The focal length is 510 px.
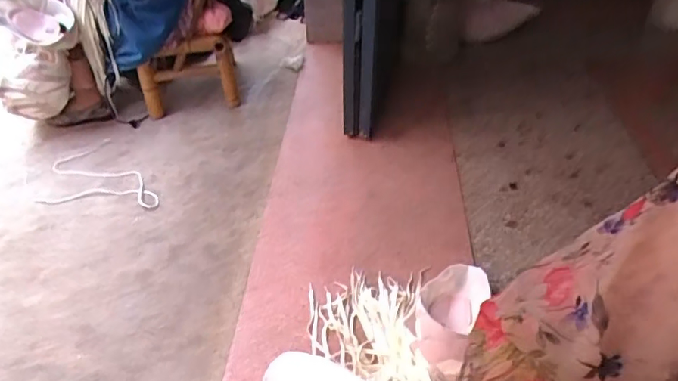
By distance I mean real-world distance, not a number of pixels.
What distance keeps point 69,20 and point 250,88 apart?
25.81 inches

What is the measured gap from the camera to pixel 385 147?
1.529 metres

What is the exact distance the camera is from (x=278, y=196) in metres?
1.386

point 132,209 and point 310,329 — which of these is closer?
point 310,329

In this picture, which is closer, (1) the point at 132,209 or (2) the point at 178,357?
(2) the point at 178,357

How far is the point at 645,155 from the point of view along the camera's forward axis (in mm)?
1505

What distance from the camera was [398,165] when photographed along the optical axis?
1.467 m

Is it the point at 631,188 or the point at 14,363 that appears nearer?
the point at 14,363

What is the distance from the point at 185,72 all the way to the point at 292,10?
1.307 meters

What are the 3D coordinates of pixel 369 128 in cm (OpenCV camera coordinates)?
(9.9, -19.9, 164.9)

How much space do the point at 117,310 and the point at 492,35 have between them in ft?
5.975

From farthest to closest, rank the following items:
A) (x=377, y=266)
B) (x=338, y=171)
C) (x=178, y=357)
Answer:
(x=338, y=171), (x=377, y=266), (x=178, y=357)

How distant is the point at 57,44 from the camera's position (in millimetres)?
1487

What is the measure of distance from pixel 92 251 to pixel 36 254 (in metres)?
0.140

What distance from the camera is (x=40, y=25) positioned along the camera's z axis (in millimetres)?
1459

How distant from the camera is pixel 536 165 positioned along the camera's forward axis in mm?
1482

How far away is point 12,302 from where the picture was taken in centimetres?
115.8

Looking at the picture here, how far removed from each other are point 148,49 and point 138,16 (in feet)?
0.434

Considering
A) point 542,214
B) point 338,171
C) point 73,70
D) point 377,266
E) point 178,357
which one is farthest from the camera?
point 73,70

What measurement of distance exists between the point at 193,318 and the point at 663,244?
1.004 metres

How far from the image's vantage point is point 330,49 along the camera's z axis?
1.925 meters

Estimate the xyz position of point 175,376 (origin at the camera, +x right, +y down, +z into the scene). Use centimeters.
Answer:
(-31.8, 36.0, 99.1)

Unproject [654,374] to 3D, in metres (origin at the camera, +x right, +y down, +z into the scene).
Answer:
(0.158, 0.092, 0.256)
